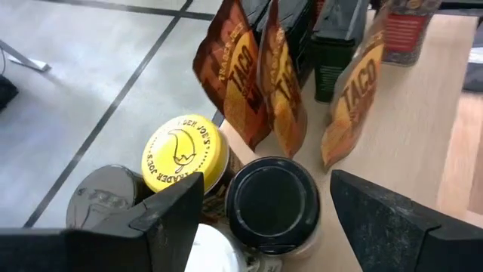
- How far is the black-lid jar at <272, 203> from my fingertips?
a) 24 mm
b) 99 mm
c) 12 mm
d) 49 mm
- c) 12 mm
